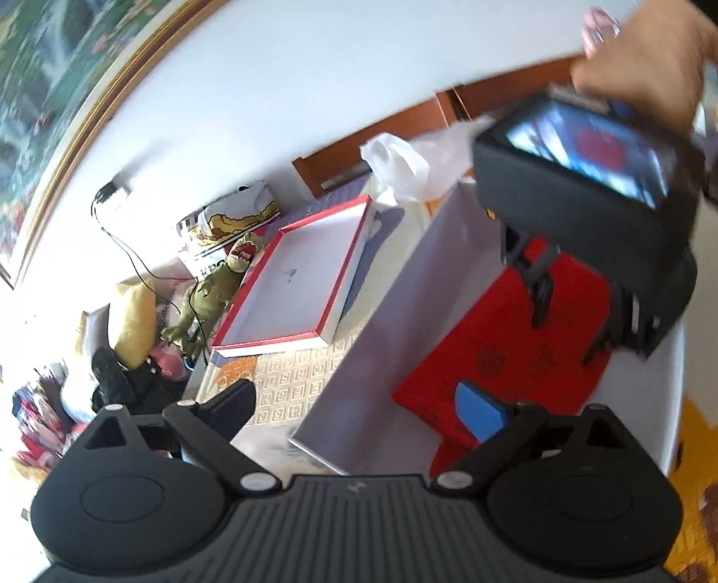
Tell me if the green dinosaur toy at 215,287 is beyond 100 centimetres from the camera.
A. Yes B. No
Answer:
B. No
Tell me if the crumpled white plastic bag at 395,162 is beyond 100 centimetres from the camera.
A. Yes B. No
Answer:
B. No
Tell me if the white box at 382,340 is beyond 21 centimetres from the camera.
A. No B. Yes
Answer:
B. Yes
